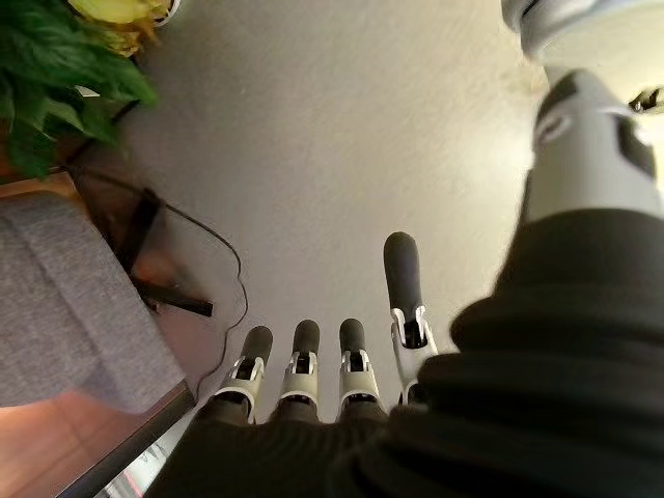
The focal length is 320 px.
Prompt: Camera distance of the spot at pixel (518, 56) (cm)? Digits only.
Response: 34.5

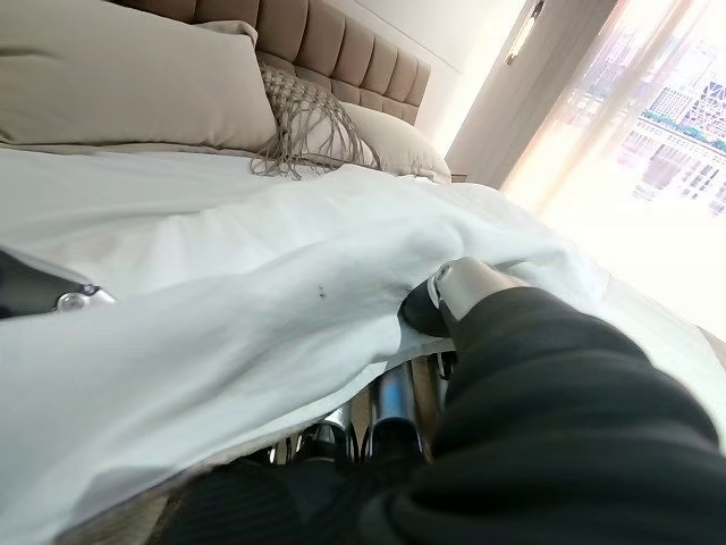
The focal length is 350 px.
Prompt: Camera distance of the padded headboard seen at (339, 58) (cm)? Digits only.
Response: 125.3

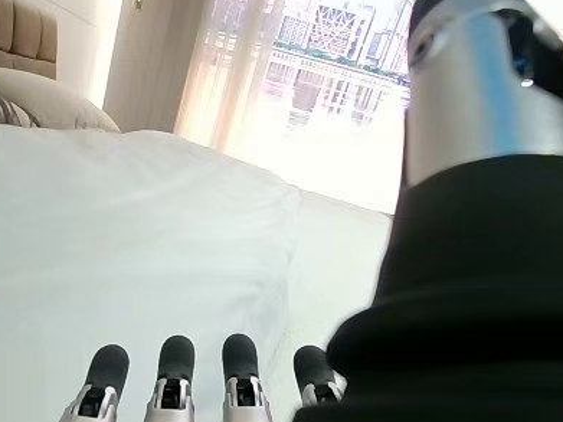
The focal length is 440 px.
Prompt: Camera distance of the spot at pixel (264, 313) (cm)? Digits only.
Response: 36.2

